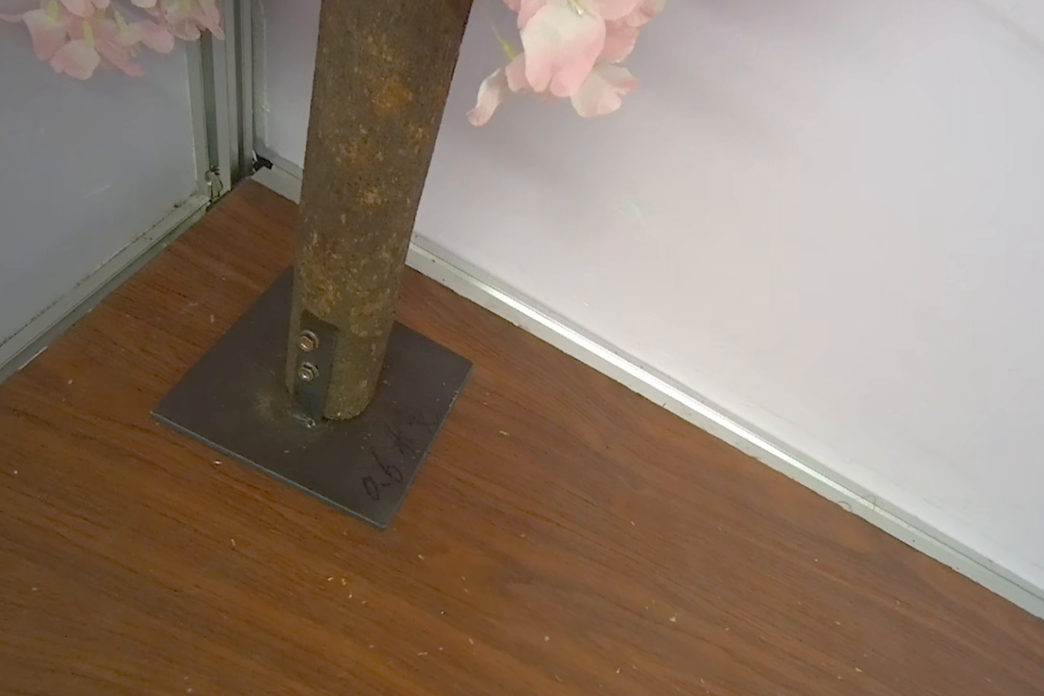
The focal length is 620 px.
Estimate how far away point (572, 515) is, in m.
0.421
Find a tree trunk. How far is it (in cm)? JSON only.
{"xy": [394, 11], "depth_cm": 21.0}
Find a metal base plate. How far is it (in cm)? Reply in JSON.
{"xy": [352, 463], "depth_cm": 37.5}
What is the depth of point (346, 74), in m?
0.230
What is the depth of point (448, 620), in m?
0.349
